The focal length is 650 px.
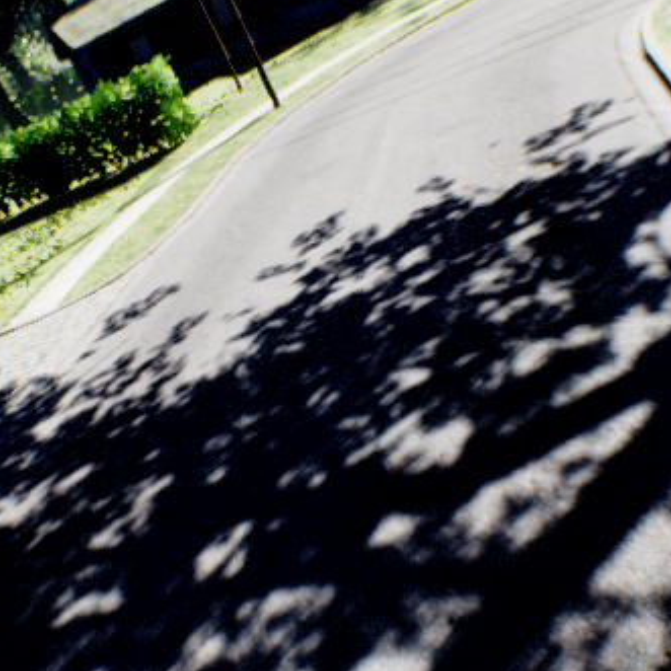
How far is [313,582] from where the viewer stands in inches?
188

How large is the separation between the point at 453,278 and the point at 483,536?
3.40 m

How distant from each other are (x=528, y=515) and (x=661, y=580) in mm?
845

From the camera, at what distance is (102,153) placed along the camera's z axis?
70.3 feet

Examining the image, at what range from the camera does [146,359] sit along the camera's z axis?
876 centimetres

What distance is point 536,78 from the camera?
11620 millimetres

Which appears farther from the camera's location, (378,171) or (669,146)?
(378,171)

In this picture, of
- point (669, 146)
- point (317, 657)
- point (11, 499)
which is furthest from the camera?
point (669, 146)

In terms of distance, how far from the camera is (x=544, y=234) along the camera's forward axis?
289 inches

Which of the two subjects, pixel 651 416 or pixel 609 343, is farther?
pixel 609 343

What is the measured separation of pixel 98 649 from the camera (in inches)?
197

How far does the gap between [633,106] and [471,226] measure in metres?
3.05

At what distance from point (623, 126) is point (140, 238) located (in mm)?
9315

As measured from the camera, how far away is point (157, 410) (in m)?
7.56

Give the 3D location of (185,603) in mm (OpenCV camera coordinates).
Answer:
(-1185, 2052, 5063)

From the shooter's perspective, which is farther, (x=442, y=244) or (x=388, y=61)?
(x=388, y=61)

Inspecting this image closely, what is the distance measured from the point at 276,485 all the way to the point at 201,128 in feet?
60.4

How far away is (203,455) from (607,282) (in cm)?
416

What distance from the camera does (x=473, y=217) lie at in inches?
327

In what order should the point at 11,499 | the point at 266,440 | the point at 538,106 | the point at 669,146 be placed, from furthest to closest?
the point at 538,106 > the point at 669,146 > the point at 11,499 > the point at 266,440

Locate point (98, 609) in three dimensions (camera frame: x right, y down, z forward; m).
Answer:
(-1.99, 2.26, 5.35)

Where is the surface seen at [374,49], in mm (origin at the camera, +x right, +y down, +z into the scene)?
(1117, -8876, 19752)

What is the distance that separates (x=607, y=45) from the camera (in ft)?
37.4
